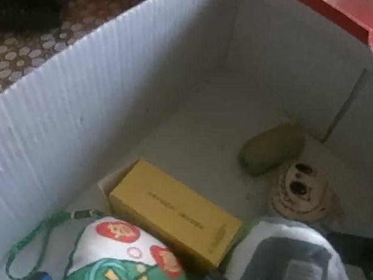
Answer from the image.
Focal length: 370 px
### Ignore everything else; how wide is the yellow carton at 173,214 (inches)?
1.3

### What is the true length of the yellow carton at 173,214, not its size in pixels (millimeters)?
72

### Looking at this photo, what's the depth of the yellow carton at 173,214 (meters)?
0.198

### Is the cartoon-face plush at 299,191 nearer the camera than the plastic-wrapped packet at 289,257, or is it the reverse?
plastic-wrapped packet

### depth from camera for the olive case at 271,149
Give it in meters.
0.238

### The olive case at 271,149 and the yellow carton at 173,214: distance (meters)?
0.092

